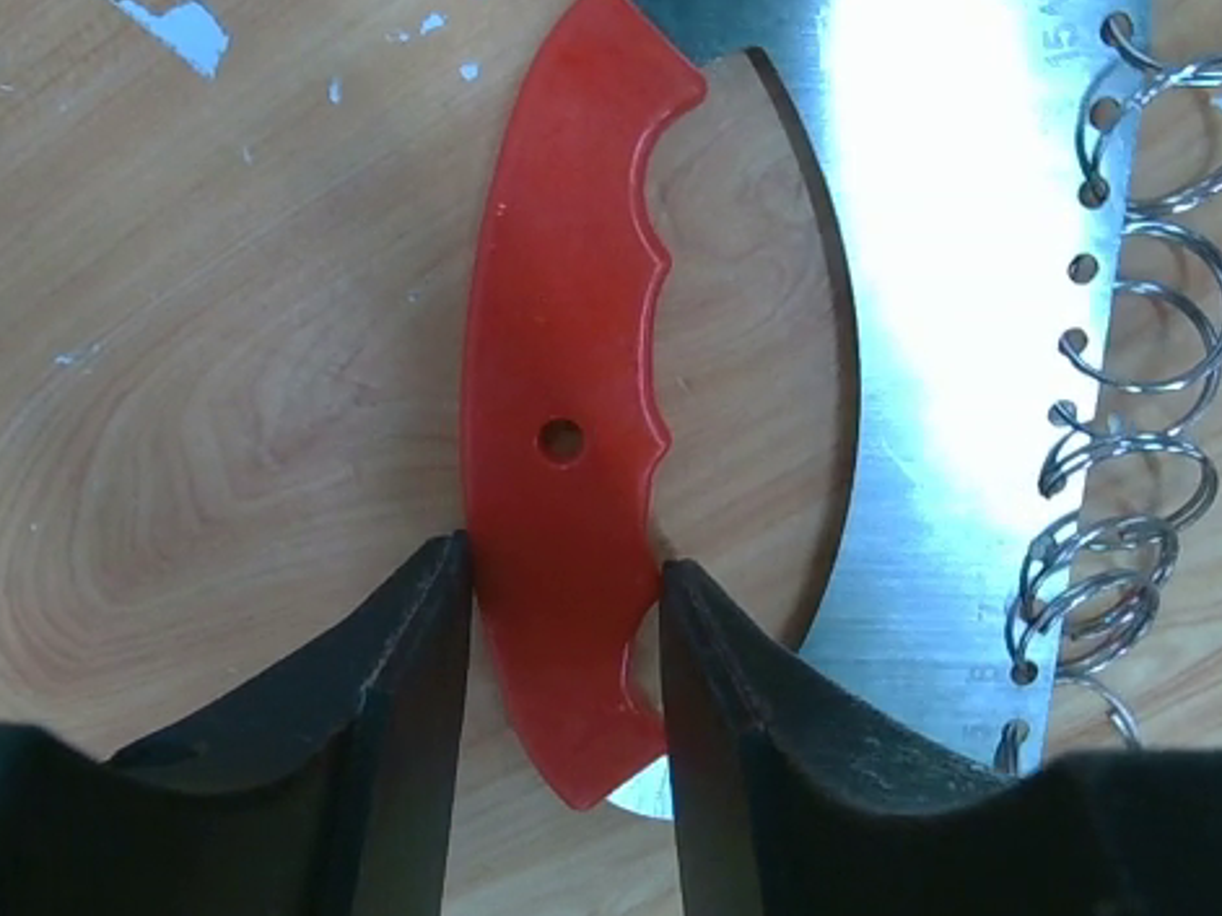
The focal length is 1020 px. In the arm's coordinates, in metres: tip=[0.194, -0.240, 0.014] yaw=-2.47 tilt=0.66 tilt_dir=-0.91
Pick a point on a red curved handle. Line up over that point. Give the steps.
Red curved handle: pixel (564, 429)
Spot straight below the gripper: (561, 576)
Offset right in the image: about 0.000 m
Offset up in the image: about 0.023 m
Image right, in the arm's axes = (cos(yaw), sin(yaw)) = (cos(-2.47), sin(-2.47)) = (-0.783, -0.622)
Image up, in the arm's axes = (-sin(yaw), cos(yaw)) = (0.622, -0.783)
Move = offset right * image right + offset up * image up = 0.000 * (-0.783, -0.622) + 0.023 * (0.622, -0.783) = (0.014, -0.018) m
Goal = tip + move = (0.194, -0.240) + (0.014, -0.018) = (0.208, -0.258) m
Length of the move = sqrt(0.014^2 + (-0.018)^2) = 0.023 m
Lined up before the move (within 0.02 m)? 0.023 >= 0.02, so no
